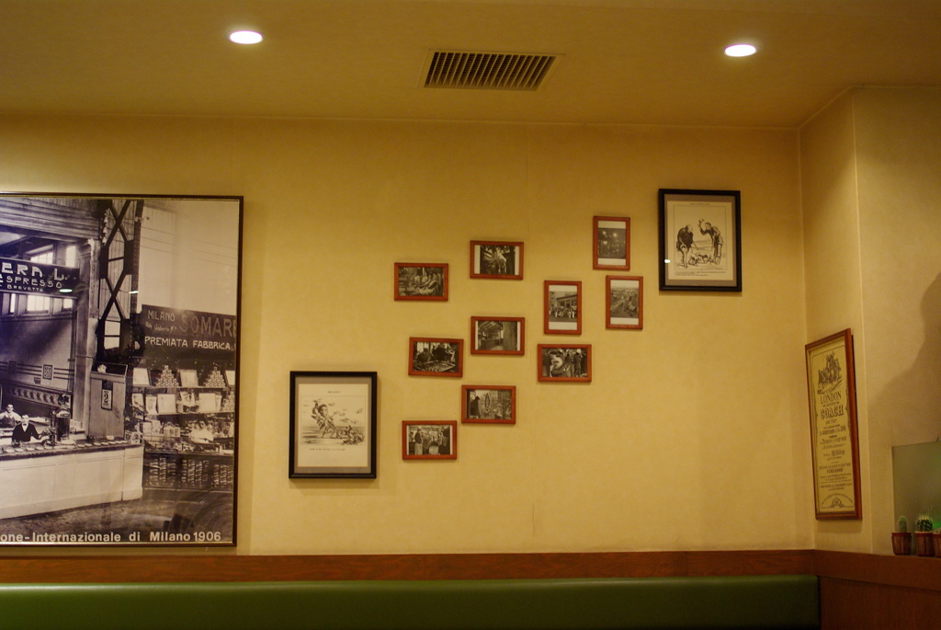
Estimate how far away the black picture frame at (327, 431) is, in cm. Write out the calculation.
Edge pixels: (332, 371), (332, 478)
Physical size ~ 33.7 cm
Size in the image = 478 - 371 = 107 px
Focal length ~ 1360 px
Depth = focal length * physical size / size in the image = 1360 * 33.7 / 107 = 428.3 cm
